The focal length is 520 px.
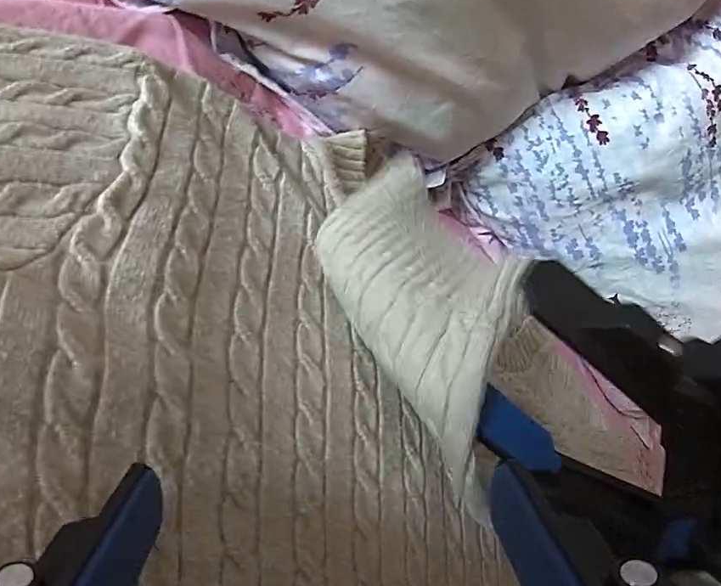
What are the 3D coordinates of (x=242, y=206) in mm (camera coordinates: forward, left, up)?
(191, 44, 33)

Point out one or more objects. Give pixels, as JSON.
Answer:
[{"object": "beige cable-knit sweater", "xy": [195, 397]}]

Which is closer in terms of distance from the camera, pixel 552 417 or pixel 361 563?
pixel 361 563

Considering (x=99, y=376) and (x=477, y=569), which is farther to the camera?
(x=477, y=569)

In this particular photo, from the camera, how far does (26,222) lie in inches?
4.87

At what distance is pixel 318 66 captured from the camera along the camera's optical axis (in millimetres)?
233

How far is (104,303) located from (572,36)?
0.262m

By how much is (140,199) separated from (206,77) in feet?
0.301

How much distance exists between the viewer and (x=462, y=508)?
0.218 m

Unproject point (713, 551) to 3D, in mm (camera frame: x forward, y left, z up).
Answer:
(109, -102, -70)

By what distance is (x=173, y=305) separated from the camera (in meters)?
0.148

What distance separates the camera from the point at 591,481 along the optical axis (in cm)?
16.7

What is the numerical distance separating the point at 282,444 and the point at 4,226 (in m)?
0.107

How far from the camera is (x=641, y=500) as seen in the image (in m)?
0.157

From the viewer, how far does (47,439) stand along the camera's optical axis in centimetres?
9.6

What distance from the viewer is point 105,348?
120mm

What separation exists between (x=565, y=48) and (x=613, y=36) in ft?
0.105

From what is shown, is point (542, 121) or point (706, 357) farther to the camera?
point (542, 121)
